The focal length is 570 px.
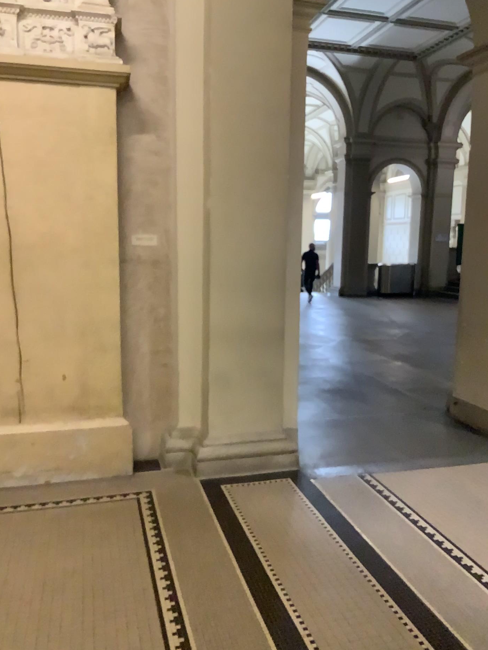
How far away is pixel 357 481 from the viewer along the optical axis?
12.5ft

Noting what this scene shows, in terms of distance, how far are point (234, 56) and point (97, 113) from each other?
36.7 inches

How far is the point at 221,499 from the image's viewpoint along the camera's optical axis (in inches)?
138

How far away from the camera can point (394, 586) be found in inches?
104

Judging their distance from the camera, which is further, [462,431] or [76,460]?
[462,431]

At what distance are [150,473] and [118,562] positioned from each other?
110 centimetres

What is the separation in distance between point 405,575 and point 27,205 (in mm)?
2962

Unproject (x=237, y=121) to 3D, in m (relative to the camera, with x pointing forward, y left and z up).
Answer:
(3.63, 0.04, 1.30)

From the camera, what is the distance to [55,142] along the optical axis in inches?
137

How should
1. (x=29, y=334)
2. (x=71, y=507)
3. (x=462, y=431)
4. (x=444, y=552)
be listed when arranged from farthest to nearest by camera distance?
1. (x=462, y=431)
2. (x=29, y=334)
3. (x=71, y=507)
4. (x=444, y=552)

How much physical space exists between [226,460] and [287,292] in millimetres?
1257

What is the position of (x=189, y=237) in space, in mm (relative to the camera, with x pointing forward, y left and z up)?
(3832, 366, 593)

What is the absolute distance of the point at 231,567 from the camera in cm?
276

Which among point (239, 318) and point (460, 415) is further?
point (460, 415)

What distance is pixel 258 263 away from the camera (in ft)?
12.6

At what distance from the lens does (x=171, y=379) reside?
408 cm

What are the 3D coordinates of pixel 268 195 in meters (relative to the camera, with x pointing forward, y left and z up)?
(3.86, -0.17, 0.88)

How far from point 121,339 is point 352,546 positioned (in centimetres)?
207

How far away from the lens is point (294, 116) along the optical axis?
12.8 feet

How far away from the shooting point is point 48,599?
2517 millimetres

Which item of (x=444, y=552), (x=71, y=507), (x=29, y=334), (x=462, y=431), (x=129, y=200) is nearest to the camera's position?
(x=444, y=552)

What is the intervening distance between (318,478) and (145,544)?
135 centimetres

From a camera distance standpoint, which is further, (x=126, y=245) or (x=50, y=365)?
(x=126, y=245)
